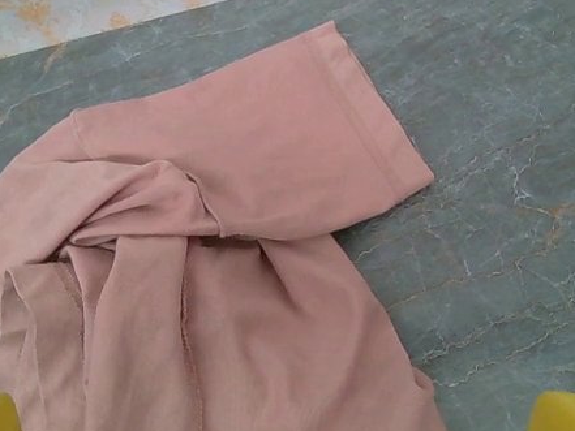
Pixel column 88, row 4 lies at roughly 45 centimetres from the camera.
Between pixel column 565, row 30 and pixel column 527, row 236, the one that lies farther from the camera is pixel column 565, row 30.
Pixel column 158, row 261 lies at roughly 23 centimetres from the camera.
